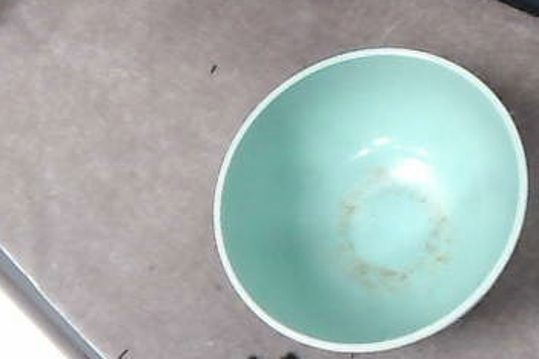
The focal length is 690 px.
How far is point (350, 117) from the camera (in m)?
0.304
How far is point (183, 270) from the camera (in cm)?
34.3
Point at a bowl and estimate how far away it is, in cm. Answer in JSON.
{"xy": [370, 207], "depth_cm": 31.5}
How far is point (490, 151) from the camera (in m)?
0.265
